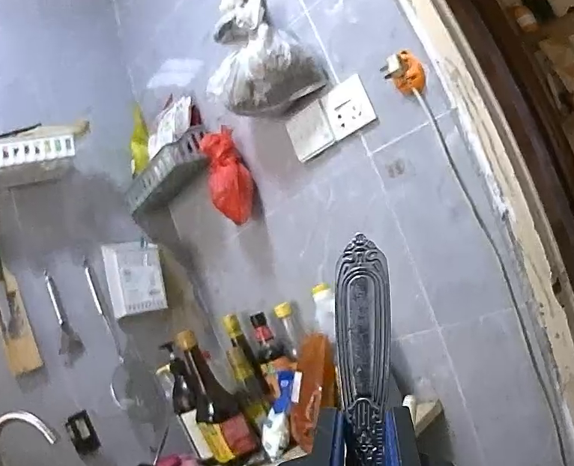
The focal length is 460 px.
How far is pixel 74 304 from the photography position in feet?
2.967

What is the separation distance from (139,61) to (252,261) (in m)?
0.662

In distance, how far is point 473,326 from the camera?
64.1 cm

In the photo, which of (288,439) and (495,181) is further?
(288,439)

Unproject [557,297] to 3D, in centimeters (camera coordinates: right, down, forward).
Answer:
(37.7, 8.1, 56.1)

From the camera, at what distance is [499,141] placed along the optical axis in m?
0.592

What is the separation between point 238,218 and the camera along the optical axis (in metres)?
0.877

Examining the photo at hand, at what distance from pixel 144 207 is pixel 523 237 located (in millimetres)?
827

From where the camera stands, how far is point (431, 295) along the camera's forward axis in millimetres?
685

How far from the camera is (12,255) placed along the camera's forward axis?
846 mm

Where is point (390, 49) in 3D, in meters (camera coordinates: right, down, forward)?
(0.152, -0.292, 0.672)

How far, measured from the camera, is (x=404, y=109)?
67.3 centimetres

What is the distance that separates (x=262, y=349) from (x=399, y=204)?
1.324 ft

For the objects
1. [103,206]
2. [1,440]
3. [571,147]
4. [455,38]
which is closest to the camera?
[455,38]

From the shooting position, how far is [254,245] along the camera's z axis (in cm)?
94.5

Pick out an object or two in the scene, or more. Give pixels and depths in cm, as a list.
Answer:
- silver spoon [362, 342]: 12.4 cm

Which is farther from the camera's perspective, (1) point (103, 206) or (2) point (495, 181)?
(1) point (103, 206)

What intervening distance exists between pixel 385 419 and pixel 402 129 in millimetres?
626
